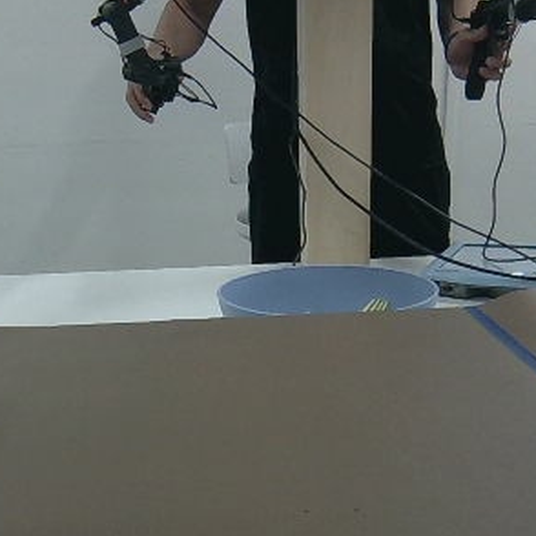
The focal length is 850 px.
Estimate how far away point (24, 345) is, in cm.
61.3
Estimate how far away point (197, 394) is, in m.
0.51
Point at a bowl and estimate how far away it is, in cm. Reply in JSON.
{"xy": [292, 290], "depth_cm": 83.5}
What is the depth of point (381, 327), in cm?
62.5
